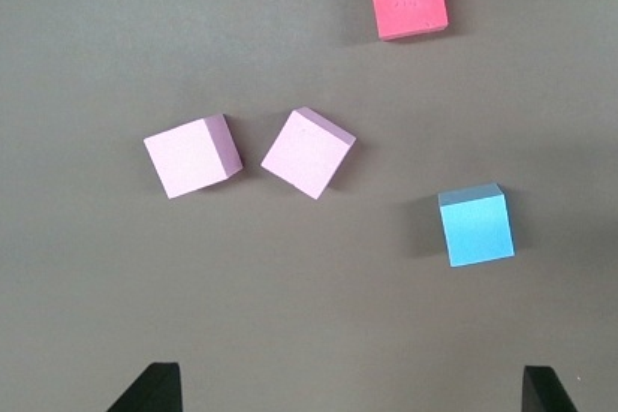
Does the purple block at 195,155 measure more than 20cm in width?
No.

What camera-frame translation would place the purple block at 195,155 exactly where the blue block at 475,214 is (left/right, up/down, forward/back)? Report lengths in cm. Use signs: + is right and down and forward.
[25.7, 5.5, 0.4]

